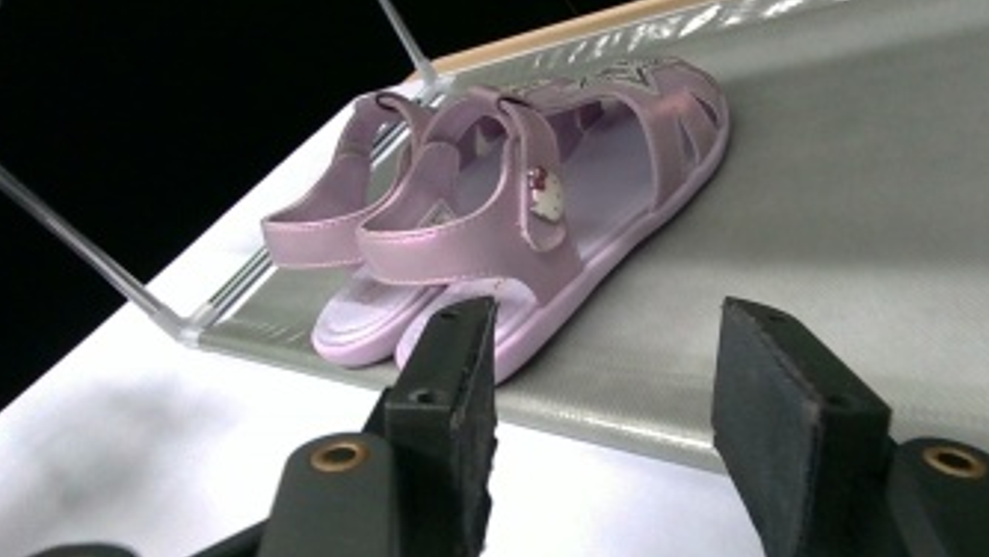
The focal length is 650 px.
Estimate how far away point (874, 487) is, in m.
0.071
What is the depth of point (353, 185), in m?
0.267
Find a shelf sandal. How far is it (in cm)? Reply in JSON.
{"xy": [552, 217], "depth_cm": 19.2}
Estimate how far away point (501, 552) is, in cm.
17.1
